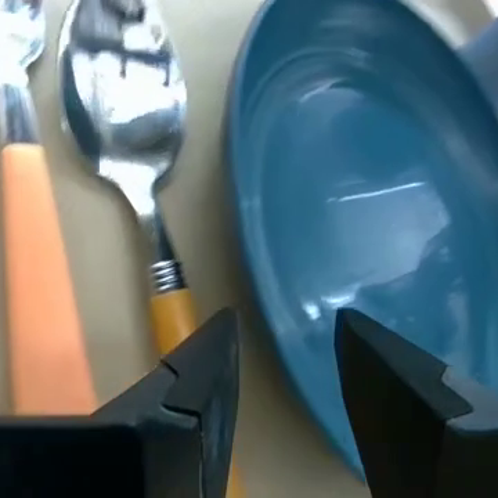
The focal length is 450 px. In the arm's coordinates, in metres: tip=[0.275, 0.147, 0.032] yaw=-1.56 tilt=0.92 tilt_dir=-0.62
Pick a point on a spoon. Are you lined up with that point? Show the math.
Spoon: pixel (129, 112)
Spot straight below the gripper: (197, 352)
Offset right in the image ≈ -0.033 m
Offset up in the image ≈ 0.074 m
Image right, in the arm's axes = (cos(yaw), sin(yaw)) = (cos(-1.56), sin(-1.56)) = (0.011, -1.000)
Image up, in the arm's axes = (-sin(yaw), cos(yaw)) = (1.000, 0.011)
Move = offset right * image right + offset up * image up = -0.033 * (0.011, -1.000) + 0.074 * (1.000, 0.011) = (0.074, 0.034) m
Goal = tip + move = (0.275, 0.147) + (0.074, 0.034) = (0.349, 0.181) m
Length of the move = sqrt(0.074^2 + 0.034^2) = 0.081 m
Lined up (within 0.02 m)? 0.081 >= 0.02, so no
